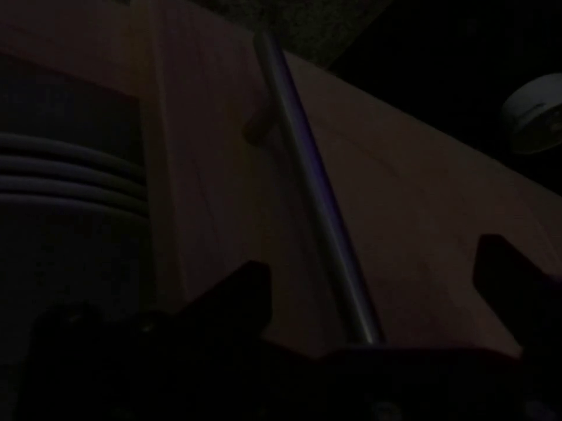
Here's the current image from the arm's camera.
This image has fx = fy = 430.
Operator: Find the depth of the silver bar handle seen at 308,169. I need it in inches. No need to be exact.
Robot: 6 in
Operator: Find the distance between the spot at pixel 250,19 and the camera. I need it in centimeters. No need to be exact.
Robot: 88 cm
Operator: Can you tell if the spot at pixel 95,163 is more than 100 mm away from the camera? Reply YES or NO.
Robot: YES
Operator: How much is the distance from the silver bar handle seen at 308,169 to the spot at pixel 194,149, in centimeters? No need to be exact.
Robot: 5 cm
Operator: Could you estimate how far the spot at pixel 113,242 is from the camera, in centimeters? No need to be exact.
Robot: 20 cm
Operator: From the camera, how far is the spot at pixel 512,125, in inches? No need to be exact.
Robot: 43 in
